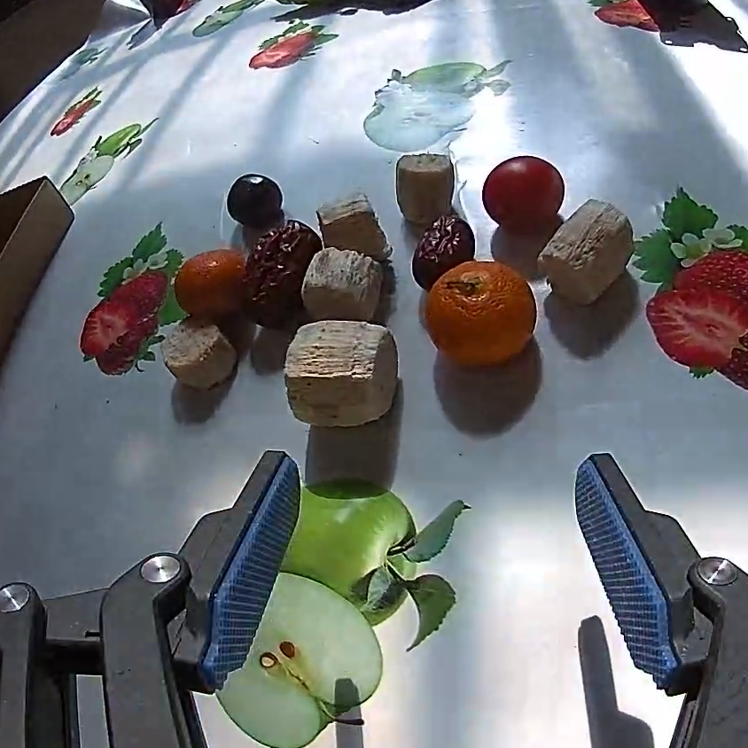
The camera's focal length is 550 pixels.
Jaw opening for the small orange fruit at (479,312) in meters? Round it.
0.03 m
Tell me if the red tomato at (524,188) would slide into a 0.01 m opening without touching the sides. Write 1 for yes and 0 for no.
0
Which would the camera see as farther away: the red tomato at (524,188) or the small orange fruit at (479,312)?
The red tomato
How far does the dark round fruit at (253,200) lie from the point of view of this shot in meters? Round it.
0.24 m
